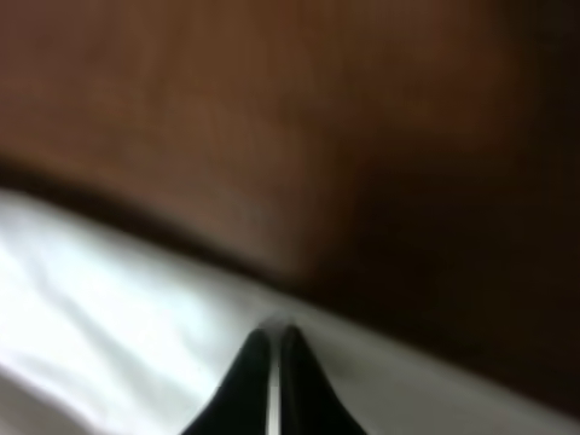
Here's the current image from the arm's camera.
distance from camera to point x=243, y=144 ... 10.7 centimetres
point x=329, y=325 camera range ... 10.6 centimetres
point x=259, y=141 observed depth ... 10.6 centimetres
point x=541, y=148 distance from viewpoint ... 9.8 centimetres
line length point x=243, y=144 to point x=242, y=100 ... 1.2 centimetres
camera range to point x=500, y=233 ... 10.0 centimetres
